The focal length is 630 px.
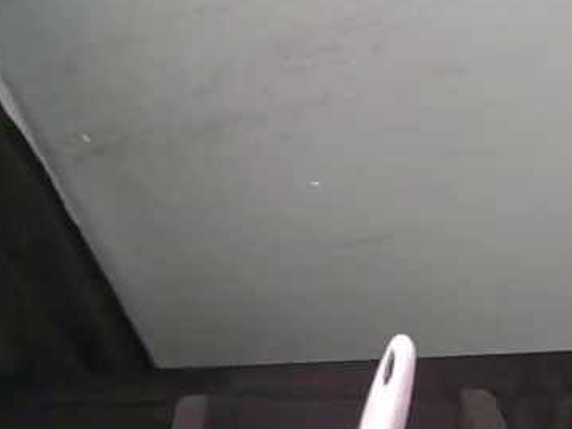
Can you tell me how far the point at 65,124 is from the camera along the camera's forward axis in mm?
908

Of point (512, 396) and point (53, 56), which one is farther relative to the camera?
point (53, 56)

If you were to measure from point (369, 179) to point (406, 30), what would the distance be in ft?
0.615

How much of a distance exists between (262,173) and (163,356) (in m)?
0.430

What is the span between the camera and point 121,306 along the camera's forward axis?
1020 mm

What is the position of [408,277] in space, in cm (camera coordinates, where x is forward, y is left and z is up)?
(81.0, -15.7, -8.1)

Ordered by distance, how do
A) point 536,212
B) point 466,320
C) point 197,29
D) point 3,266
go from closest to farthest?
1. point 536,212
2. point 197,29
3. point 466,320
4. point 3,266

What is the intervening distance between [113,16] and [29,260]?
401 millimetres

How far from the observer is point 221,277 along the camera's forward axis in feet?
3.068

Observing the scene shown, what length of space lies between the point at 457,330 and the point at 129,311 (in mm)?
536

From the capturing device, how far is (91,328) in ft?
3.273

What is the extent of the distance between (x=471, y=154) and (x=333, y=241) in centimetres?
22.0

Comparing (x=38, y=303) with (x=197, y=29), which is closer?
(x=197, y=29)

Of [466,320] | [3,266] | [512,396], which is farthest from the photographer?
[3,266]

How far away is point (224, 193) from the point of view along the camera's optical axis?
855mm

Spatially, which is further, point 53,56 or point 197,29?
point 53,56

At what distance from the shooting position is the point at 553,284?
0.738 metres

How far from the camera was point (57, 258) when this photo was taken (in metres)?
0.957

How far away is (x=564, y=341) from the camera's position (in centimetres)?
76.8

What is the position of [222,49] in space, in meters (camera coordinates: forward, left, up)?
(0.750, 0.077, 0.200)

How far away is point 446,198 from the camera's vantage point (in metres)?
0.735

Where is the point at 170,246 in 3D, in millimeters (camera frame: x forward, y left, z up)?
(945, 174, -47)

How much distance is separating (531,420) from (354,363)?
143 mm
